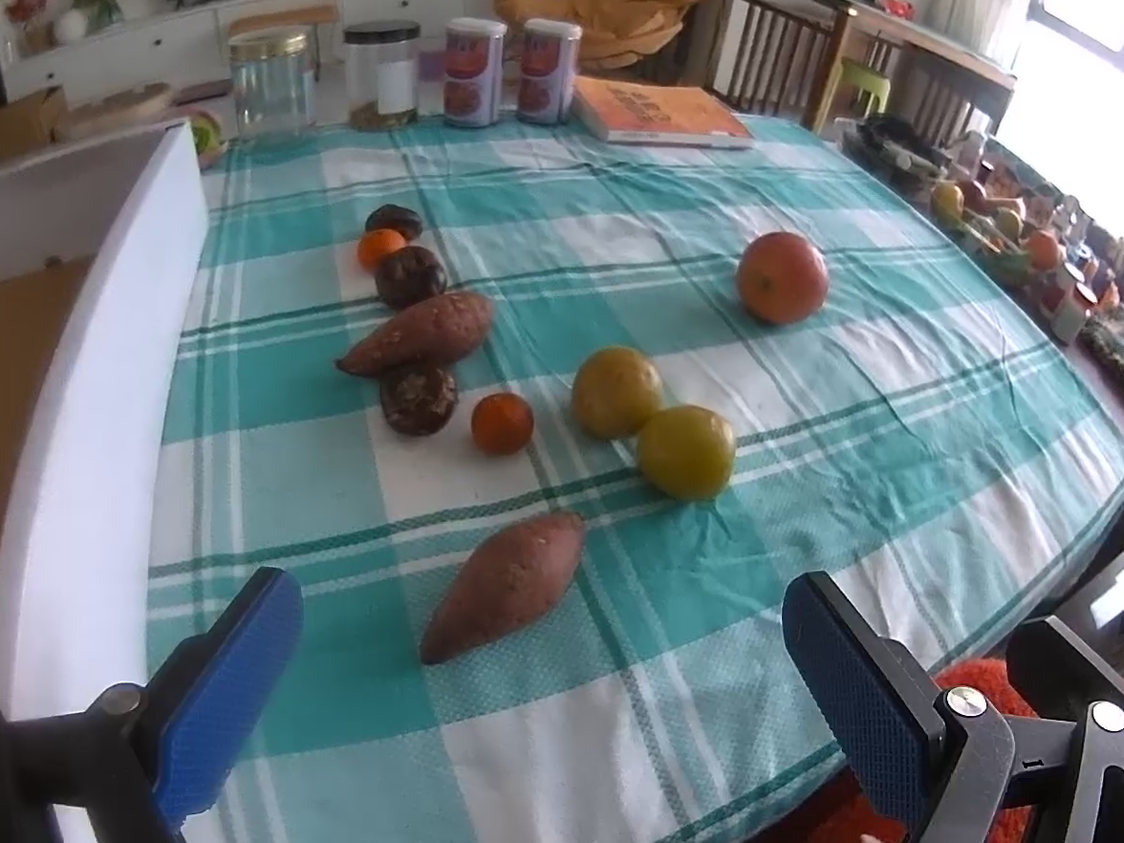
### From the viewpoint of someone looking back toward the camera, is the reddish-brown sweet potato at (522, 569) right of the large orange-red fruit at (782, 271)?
yes

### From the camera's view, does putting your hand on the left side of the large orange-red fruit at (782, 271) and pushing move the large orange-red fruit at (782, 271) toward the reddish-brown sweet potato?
no

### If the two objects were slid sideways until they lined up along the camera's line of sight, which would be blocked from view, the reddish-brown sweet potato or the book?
the book

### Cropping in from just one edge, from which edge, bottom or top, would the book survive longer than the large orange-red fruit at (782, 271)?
bottom

